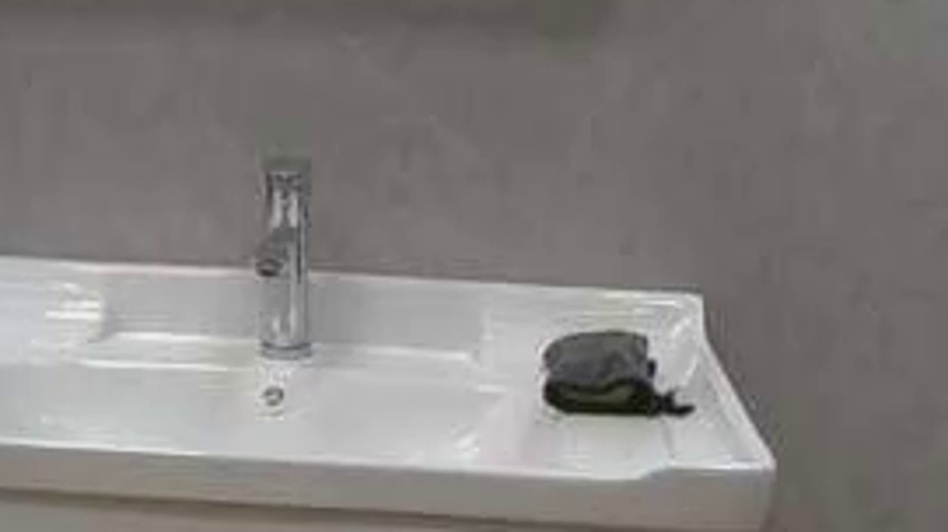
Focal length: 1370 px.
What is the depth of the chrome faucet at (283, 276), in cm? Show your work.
Real size ≈ 18.4 cm
Endpoints: (283, 159), (283, 358)
Size in pixels = 358 − 159 = 199 px
Depth = focal length × real size ÷ size in pixels = 1370 × 18.4 ÷ 199 = 126.7 cm
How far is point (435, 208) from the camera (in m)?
1.291
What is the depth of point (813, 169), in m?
1.262
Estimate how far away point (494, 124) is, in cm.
126.9
